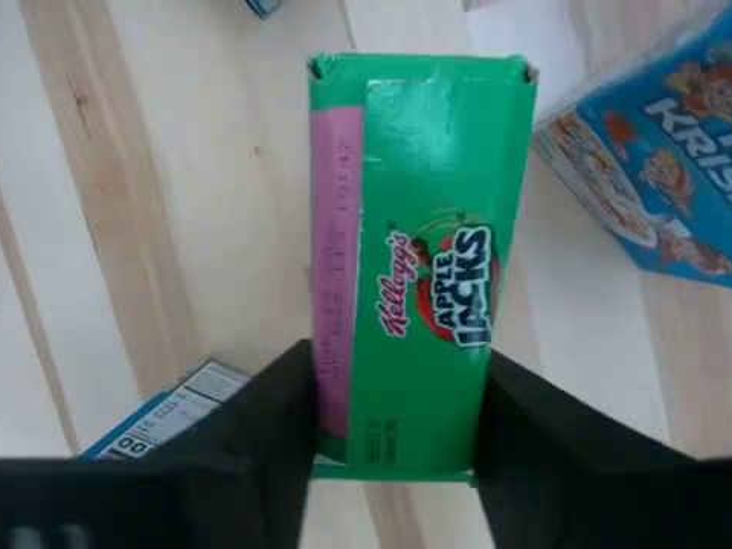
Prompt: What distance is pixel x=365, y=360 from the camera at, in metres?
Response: 0.083 m

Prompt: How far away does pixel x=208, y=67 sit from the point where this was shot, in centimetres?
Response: 20.1 cm

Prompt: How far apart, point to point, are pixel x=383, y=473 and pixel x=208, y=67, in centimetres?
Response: 18.0 cm

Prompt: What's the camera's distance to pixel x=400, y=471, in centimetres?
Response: 8.8 cm

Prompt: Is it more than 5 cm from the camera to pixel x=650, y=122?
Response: Yes

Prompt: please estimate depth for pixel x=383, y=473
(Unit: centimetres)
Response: 8.8 cm

